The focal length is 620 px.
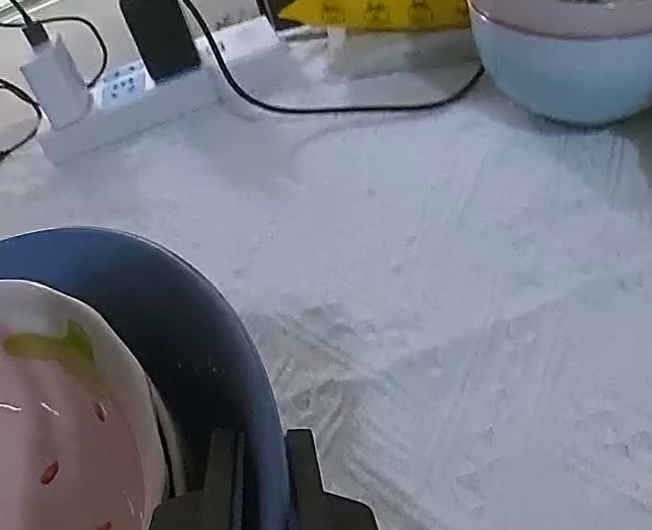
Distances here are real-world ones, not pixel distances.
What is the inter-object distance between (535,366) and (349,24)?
0.266m

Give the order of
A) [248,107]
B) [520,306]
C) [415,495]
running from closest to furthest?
[415,495] < [520,306] < [248,107]

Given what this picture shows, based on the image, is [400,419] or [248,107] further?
[248,107]

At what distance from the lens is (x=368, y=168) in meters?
0.329

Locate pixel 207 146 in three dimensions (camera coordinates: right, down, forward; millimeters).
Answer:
(-74, -75, 383)

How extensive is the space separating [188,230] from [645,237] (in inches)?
8.96

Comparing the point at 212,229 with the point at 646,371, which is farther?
the point at 212,229

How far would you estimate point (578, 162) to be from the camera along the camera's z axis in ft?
0.967

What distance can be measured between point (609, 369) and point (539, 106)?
0.491 feet

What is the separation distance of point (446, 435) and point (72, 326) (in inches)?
5.28

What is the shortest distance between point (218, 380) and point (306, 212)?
7.93 inches

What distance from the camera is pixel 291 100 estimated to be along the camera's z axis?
0.399 metres

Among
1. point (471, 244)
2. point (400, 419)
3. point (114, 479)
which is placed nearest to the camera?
point (114, 479)

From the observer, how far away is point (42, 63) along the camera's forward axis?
0.370 meters

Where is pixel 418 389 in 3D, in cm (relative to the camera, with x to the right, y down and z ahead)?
(3.5, 4.6, 22.8)

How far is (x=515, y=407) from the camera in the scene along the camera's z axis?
0.212m

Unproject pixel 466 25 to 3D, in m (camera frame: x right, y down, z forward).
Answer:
(0.093, -0.153, 0.375)

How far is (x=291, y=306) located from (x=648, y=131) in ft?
0.696

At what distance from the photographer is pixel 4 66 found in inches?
67.70

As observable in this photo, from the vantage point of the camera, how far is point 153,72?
1.343ft

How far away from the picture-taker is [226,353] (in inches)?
4.73

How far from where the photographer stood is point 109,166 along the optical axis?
396 mm

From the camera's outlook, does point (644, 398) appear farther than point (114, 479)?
Yes
